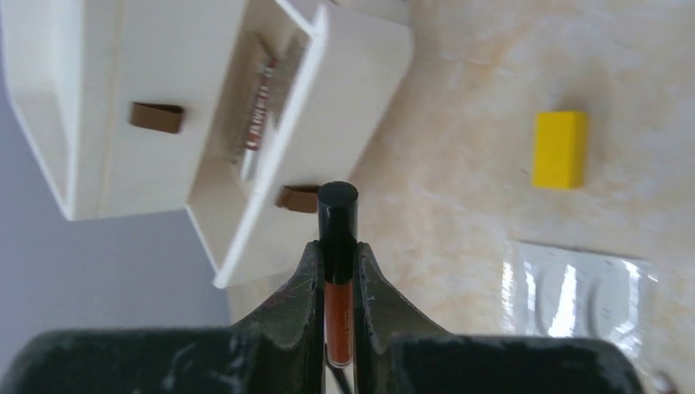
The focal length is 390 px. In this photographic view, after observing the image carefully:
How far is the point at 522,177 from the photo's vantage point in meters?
0.290

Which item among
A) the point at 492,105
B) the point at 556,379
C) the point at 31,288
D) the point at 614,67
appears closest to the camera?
the point at 556,379

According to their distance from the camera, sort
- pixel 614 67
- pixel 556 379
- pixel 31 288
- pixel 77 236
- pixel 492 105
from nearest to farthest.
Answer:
pixel 556 379 → pixel 614 67 → pixel 492 105 → pixel 31 288 → pixel 77 236

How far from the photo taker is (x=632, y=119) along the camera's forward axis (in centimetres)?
23.5

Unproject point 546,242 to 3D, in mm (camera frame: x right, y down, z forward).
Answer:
(144, 33, 281)

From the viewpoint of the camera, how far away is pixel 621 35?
23.5 centimetres

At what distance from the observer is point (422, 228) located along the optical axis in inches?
14.46

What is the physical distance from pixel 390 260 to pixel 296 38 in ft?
0.749

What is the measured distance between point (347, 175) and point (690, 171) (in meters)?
0.219

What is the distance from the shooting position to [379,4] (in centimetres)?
32.5

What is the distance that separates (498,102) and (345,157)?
0.126 m

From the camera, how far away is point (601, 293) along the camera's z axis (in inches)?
10.02

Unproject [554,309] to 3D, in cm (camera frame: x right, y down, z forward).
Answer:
(15.0, 8.1, 27.9)

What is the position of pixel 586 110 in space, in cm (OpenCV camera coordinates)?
(15.8, -5.7, 25.3)

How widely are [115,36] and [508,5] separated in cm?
27.7

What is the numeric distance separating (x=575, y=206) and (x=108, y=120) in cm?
34.7

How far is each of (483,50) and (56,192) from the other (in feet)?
1.299

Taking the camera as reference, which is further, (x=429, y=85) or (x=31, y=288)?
(x=31, y=288)

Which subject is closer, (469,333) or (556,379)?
(556,379)

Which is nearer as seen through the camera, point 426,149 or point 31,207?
point 426,149

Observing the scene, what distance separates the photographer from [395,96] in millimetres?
376

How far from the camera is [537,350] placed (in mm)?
33

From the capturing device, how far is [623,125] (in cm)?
23.9
